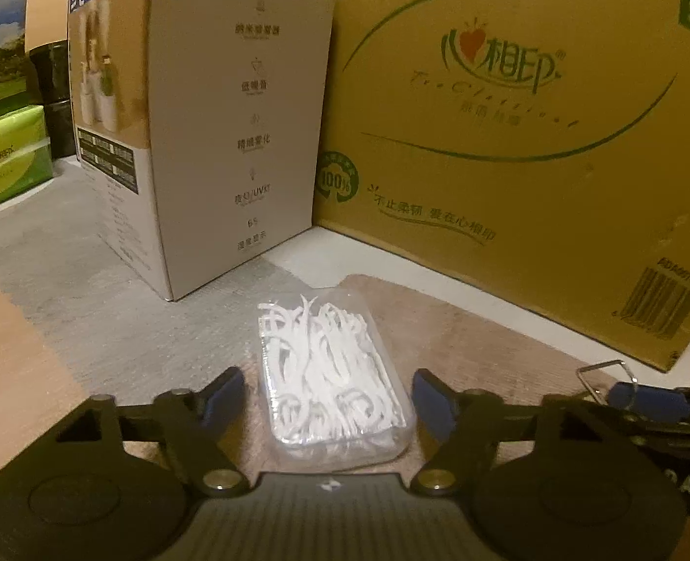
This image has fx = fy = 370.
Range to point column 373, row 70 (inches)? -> 8.2 in
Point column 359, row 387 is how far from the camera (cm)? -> 14.2 cm
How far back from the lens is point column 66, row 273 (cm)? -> 20.2 cm
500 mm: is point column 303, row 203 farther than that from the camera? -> nope
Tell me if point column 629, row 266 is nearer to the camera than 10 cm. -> nope
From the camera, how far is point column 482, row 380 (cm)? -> 18.2 cm
